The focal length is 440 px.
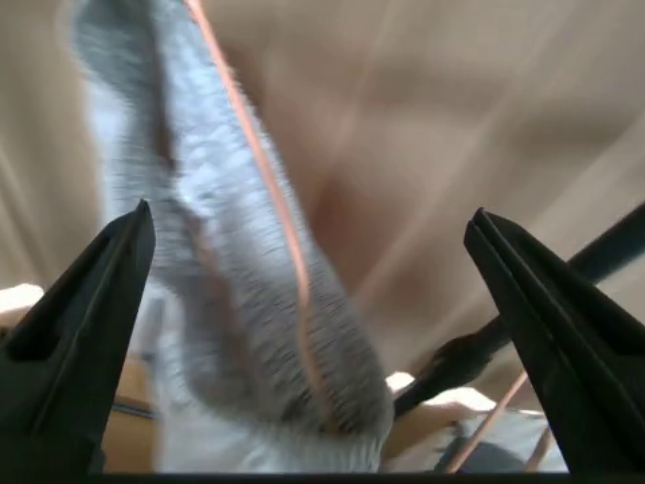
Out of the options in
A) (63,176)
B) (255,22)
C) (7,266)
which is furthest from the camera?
(7,266)

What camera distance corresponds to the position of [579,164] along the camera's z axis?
62.7cm

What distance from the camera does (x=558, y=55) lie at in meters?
0.494

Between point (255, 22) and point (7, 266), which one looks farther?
point (7, 266)

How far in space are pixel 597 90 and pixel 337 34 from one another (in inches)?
12.53

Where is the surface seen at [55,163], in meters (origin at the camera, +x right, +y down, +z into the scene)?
(-0.383, -0.113, 0.593)

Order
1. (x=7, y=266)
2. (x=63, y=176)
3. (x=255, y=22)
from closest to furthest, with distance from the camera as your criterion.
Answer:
(x=255, y=22) < (x=63, y=176) < (x=7, y=266)

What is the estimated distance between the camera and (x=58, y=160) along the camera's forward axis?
1.929 ft

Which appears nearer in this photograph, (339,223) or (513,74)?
(513,74)

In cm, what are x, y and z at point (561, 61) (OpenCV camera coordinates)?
(25.9, -19.8, 50.1)

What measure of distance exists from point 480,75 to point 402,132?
0.353ft

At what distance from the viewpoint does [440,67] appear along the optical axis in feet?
1.614

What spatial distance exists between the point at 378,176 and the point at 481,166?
140 mm

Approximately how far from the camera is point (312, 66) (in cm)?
48.5

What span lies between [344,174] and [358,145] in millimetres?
51

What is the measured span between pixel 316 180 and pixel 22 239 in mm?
584

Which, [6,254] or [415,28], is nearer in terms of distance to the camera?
[415,28]

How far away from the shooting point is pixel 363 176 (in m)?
0.628

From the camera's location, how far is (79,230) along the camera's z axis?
2.392ft

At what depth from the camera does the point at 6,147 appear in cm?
57.8

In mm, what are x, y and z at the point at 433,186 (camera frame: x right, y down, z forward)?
(158, -80, 648)

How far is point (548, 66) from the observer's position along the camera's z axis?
503 mm

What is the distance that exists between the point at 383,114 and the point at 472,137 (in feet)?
0.406
